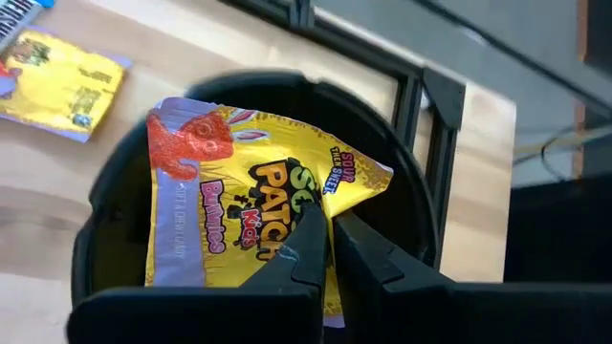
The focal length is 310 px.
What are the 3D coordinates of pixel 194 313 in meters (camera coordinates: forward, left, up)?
(0.034, 0.012, -0.016)

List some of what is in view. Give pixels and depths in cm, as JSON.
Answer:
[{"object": "black bucket", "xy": [106, 225], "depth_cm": 13.1}, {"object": "yellow packet", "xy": [251, 195], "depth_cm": 10.6}]

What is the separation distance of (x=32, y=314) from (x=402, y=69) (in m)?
0.392

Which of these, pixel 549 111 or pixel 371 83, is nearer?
pixel 371 83

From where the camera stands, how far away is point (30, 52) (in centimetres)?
23.4

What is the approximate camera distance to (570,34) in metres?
1.924

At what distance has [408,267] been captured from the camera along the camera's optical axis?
0.214ft

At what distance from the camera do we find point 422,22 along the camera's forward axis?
1.525m

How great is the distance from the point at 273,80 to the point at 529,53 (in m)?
2.159

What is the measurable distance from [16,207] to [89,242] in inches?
6.32

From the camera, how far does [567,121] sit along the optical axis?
1.784 m

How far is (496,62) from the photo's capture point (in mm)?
1662

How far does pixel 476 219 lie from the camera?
36.3cm

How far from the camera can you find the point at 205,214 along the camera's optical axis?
4.08 inches

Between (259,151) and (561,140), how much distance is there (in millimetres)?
778

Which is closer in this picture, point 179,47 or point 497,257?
point 179,47

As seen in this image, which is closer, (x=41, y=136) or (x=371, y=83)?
(x=41, y=136)

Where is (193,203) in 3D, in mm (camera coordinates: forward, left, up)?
(103, 37, -11)
